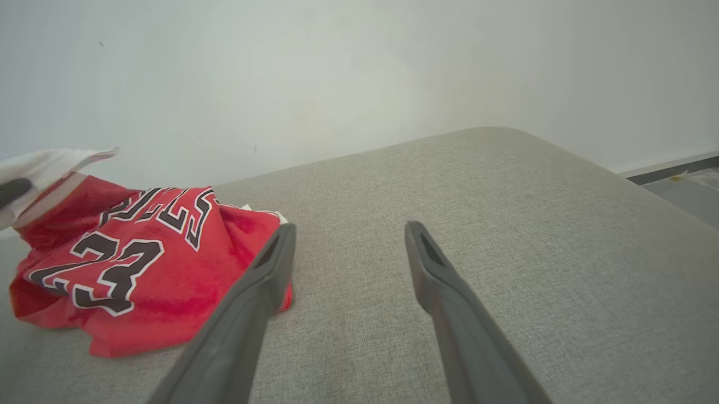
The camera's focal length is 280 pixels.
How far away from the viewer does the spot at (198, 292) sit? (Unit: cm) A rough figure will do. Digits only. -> 20
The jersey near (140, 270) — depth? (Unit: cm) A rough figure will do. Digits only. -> 21
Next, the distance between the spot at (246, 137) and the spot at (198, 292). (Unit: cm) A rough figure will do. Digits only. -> 43
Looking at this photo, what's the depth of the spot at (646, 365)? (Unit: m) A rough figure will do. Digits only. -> 0.13
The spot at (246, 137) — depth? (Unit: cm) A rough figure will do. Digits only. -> 55
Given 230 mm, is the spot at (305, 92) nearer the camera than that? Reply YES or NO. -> NO.
